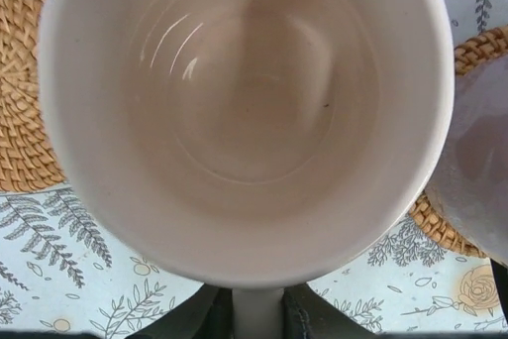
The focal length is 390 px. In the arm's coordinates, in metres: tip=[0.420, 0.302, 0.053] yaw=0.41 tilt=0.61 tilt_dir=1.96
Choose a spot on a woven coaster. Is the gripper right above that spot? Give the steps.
Woven coaster: at (499, 41)
Spot straight below the gripper: (256, 269)
Gap right in the picture ≈ 0.105 m
Gap up in the picture ≈ 0.088 m
Picture right, in the arm's axes = (cos(yaw), sin(yaw)) = (cos(0.41), sin(0.41)) = (0.917, 0.399)
Picture up, in the arm's axes = (-sin(yaw), cos(yaw)) = (-0.399, 0.917)
Move = gap right × picture right + gap up × picture up = 0.105 × (0.917, 0.399) + 0.088 × (-0.399, 0.917) = (0.061, 0.123) m
New position = tip + move = (0.420, 0.302) + (0.061, 0.123) = (0.481, 0.425) m
Distance to move = √(0.061² + 0.123²) = 0.137 m
Lined up (within 0.02 m)? 0.137 ≥ 0.02, so no
